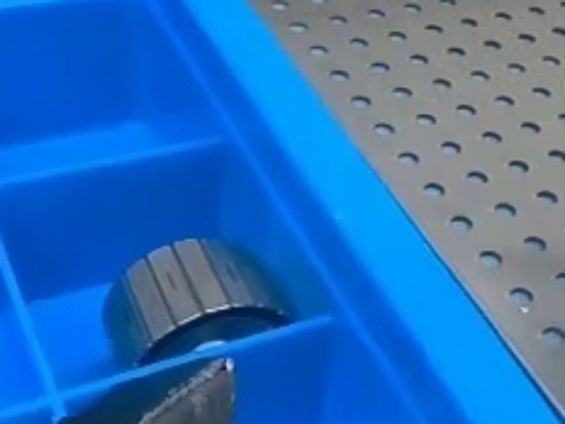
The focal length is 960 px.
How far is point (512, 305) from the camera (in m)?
0.238
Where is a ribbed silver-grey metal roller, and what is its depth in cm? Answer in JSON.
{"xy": [196, 293], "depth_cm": 17.8}
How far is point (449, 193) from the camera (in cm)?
26.4
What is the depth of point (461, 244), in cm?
25.0
